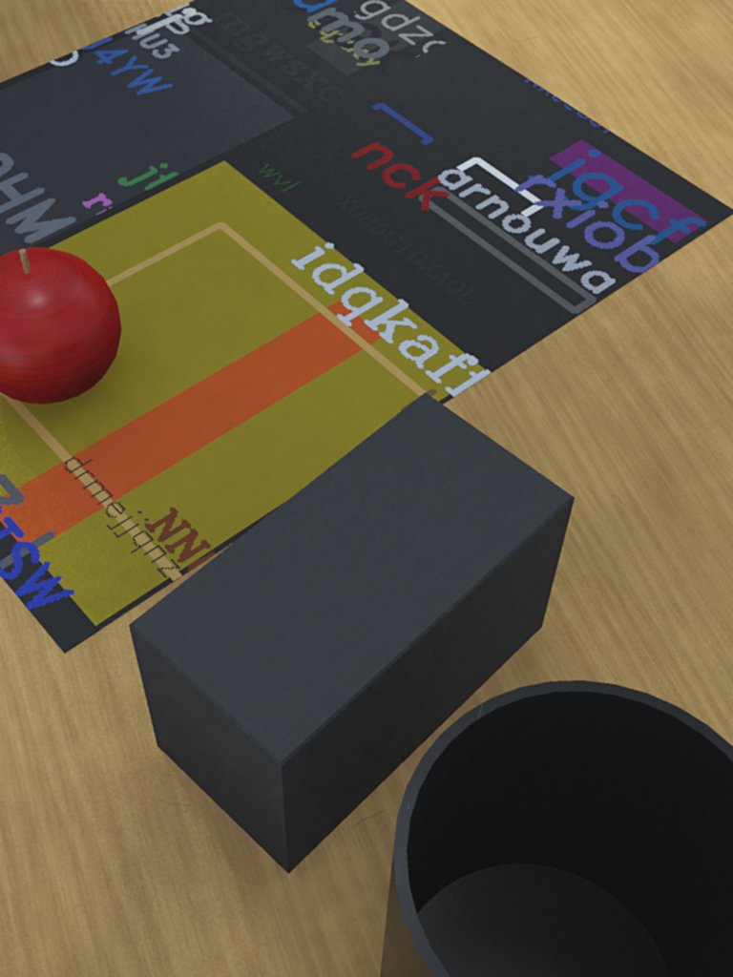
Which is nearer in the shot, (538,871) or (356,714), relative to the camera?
(356,714)

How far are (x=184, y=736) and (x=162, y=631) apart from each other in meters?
0.05

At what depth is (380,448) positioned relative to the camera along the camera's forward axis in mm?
402

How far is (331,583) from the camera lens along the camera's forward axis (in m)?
0.37

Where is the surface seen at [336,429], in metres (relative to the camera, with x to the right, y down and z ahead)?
(-0.012, -0.024, 0.508)

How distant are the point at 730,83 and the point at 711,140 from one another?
0.173 feet

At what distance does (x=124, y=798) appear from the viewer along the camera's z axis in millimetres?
410

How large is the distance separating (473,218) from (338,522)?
255 millimetres

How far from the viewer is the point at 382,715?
14.70 inches

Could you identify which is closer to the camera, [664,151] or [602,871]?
[602,871]

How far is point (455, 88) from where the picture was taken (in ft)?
2.15

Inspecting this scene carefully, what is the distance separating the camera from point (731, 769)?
299 mm

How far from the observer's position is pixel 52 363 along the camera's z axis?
47.6cm

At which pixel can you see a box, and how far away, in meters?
(350, 624), 0.361 meters

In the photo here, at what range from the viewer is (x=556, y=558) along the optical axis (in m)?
0.42

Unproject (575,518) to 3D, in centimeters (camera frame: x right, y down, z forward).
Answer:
(8.1, 1.2, 48.4)

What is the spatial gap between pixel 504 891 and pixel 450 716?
0.06m

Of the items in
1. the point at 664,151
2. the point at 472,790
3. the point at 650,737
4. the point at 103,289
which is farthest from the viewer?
the point at 664,151
